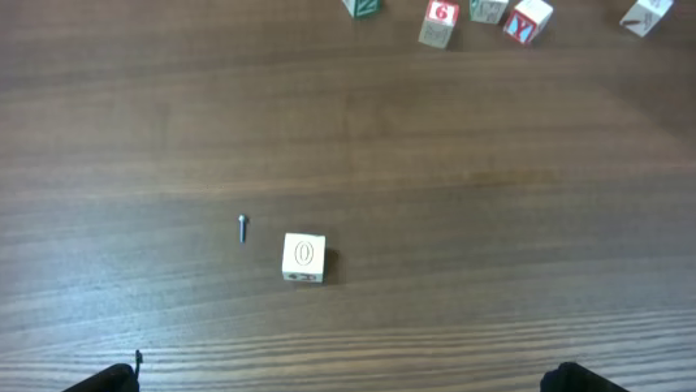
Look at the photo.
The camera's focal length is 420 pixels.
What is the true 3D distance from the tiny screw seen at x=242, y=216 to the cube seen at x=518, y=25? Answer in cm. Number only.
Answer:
34.4
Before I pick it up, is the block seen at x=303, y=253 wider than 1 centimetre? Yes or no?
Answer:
Yes
